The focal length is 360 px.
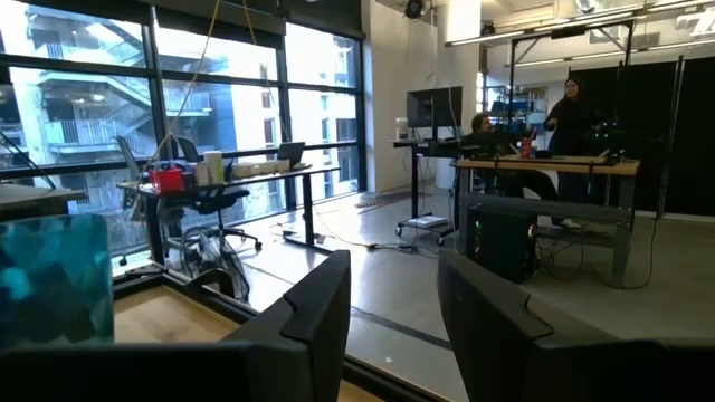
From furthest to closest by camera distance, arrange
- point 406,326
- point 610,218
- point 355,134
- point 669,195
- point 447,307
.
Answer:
point 355,134
point 669,195
point 610,218
point 406,326
point 447,307

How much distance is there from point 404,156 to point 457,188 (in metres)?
2.608

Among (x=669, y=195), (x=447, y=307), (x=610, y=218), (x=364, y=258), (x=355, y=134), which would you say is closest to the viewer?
(x=447, y=307)

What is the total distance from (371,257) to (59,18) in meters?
3.296

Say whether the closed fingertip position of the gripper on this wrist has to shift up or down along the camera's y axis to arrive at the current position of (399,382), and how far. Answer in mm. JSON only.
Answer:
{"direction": "down", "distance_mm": 178}

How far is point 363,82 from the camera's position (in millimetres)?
5615

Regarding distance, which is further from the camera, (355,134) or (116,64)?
(355,134)

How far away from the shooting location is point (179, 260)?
274.4cm

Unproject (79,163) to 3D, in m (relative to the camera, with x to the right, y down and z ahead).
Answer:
(-2.516, -0.341, 3.175)

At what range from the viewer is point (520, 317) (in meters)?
0.065

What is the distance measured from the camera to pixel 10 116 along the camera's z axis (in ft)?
9.349

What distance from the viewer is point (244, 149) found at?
4383 millimetres

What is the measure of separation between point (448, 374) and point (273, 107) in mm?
3916

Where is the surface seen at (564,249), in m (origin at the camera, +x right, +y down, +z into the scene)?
(1.774, 0.420, 3.197)

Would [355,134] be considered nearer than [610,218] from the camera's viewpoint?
No

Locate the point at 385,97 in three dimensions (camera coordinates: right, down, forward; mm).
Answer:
(339, -1632, 5676)

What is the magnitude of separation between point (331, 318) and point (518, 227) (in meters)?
2.873

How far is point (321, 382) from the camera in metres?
0.067

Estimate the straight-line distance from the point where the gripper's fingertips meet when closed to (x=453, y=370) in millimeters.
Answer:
1838

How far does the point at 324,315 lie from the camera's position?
6.8 centimetres

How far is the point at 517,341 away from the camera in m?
0.061

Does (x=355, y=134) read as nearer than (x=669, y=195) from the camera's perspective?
No

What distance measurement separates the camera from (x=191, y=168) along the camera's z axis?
235.1cm

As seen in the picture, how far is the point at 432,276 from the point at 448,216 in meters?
1.437

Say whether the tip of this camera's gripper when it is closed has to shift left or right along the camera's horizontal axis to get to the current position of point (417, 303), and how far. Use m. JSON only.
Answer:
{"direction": "right", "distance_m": 0.337}

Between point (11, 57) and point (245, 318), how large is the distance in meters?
3.652

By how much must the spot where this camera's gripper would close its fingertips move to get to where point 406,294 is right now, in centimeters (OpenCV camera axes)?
(27.9, 61.9, 240.4)
